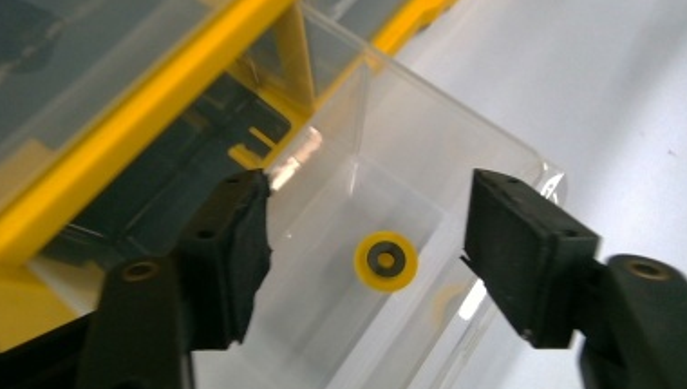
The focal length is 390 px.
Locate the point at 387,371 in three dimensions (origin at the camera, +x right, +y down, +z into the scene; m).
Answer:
(0.022, 0.088, 0.192)

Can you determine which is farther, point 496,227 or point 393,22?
point 393,22

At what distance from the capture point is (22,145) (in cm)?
9.2

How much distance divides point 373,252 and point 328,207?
0.039m

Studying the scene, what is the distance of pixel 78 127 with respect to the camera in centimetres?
10.1

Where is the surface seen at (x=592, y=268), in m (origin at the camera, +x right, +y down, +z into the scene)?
(0.048, 0.014, 0.075)

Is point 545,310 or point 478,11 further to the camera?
point 478,11

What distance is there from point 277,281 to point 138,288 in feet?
0.478

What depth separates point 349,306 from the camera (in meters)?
0.203

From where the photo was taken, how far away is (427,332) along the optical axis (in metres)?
0.199

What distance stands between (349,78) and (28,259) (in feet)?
0.357

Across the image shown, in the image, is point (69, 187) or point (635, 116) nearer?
point (69, 187)

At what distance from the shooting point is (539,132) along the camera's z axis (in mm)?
239

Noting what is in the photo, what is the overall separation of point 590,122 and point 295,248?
19.5 centimetres

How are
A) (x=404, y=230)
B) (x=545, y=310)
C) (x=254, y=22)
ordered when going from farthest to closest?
1. (x=404, y=230)
2. (x=254, y=22)
3. (x=545, y=310)

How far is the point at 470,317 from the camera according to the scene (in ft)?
0.348

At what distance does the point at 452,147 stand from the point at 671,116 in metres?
0.188

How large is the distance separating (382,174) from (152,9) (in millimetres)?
151

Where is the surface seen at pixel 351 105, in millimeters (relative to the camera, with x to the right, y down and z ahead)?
(3, -34, 153)

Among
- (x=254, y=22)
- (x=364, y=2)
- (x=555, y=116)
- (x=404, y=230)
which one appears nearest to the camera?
(x=254, y=22)

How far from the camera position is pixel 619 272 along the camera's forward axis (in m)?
0.069

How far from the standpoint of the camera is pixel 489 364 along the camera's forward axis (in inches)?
7.62

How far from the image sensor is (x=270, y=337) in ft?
0.652
